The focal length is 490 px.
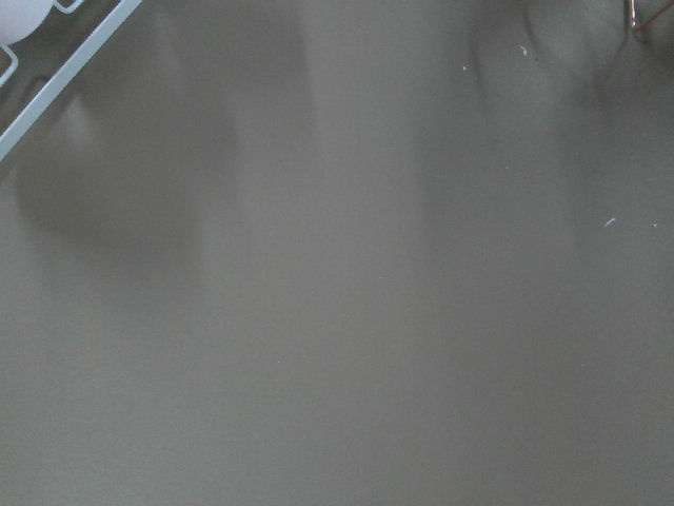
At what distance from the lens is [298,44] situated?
336 millimetres

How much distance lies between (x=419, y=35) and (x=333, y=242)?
6.27 inches

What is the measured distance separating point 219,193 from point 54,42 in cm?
14.7

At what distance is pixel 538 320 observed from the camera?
330 mm

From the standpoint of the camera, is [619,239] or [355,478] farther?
[619,239]

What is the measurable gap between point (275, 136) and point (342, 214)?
2.72 inches

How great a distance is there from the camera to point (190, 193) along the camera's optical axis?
1.049ft

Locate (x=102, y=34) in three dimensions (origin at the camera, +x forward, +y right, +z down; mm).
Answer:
(321, -155, -146)

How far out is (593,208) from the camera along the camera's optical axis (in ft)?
1.12

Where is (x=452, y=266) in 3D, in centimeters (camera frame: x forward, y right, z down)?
(32.9, 7.7, 0.7)

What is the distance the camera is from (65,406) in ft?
0.99

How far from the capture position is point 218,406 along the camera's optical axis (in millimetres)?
308

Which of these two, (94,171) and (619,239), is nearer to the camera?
(94,171)

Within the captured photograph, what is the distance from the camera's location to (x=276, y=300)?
31.7cm

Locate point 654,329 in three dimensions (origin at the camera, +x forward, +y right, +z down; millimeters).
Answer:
(336, 218, 51)

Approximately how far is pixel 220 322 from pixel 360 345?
9.1 centimetres

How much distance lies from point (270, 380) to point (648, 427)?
255 mm

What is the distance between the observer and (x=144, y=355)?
0.31 m

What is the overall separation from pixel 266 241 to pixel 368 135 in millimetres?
100

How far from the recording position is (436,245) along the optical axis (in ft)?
1.08

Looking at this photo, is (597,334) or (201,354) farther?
(597,334)
